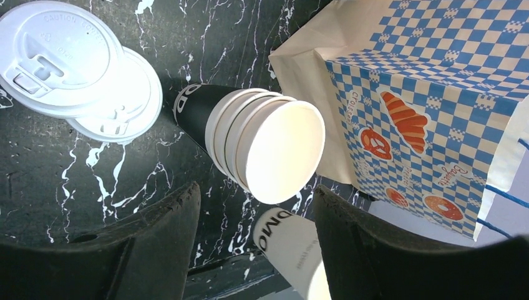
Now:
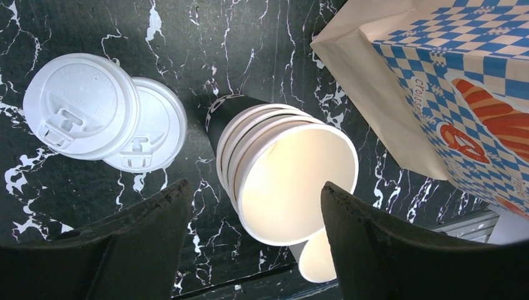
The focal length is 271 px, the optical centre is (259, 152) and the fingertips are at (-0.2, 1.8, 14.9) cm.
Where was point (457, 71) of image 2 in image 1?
[385, 86]
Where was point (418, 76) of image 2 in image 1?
[356, 90]
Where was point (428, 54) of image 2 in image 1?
[368, 72]
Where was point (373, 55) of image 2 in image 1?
[322, 73]
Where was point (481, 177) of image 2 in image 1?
[381, 173]
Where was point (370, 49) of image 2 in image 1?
[322, 66]
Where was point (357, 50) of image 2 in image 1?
[309, 66]
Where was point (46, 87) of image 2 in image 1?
[24, 28]
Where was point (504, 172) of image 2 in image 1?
[399, 164]
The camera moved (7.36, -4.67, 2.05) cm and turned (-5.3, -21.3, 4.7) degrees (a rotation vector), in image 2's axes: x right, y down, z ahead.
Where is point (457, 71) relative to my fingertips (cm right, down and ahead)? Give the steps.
Match in image 1: (385, 86)
Lens distortion: small
Without the rotation = (385, 86) rotated by (5.3, 21.3, -4.7) degrees = (540, 14)
Parallax in x = 540 - 457 = 83 px
Pixels from centre = 540 - 259 = 281 px
Depth = (focal length * move right - pixels from centre * move ahead) / parallax = (271 * 7.36 - 281 * 2.05) / 83 = (1994.56 - 576.05) / 83 = 1418.51 / 83 = 17.1 cm
Right of the camera ~ 12.7 cm
Down from the camera ~ -5.2 cm
From the fingertips = (right, down, depth) - fingertips = (12.7, -5.2, 17.1) - (-0.2, 1.8, 14.9) = (12.9, -7.0, 2.2) cm
Between the fingers? no
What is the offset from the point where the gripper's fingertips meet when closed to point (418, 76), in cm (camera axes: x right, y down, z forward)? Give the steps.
Match in image 1: (356, 90)
Lens distortion: small
Without the rotation = (356, 90) rotated by (5.3, 21.3, -4.7) degrees = (492, 29)
Parallax in x = 492 - 418 = 74 px
Pixels from centre = 492 - 259 = 233 px
Depth = (focal length * move right - pixels from centre * move ahead) / parallax = (271 * 7.36 - 233 * 2.05) / 74 = (1994.56 - 477.65) / 74 = 1516.91 / 74 = 20.5 cm
Right of the camera ~ 12.3 cm
Down from the camera ~ -5.8 cm
From the fingertips = (right, down, depth) - fingertips = (12.3, -5.8, 20.5) - (-0.2, 1.8, 14.9) = (12.5, -7.6, 5.6) cm
Between the fingers? no
